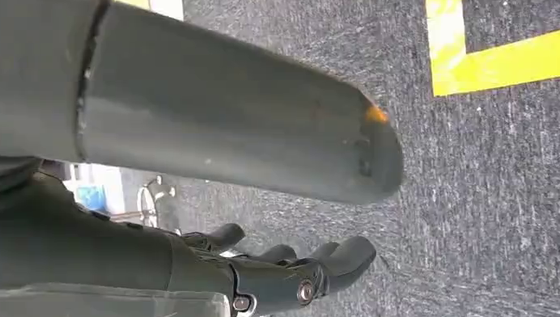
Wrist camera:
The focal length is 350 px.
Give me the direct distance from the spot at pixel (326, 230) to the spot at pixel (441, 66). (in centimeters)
40.2 centimeters
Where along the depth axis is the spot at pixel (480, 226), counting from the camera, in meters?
It's about 0.512 meters away.
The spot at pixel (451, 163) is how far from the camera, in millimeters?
About 539 millimeters from the camera.
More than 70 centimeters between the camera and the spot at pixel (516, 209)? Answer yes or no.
no
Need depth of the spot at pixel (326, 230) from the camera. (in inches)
30.0 inches from the camera.
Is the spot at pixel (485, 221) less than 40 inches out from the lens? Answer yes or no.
yes
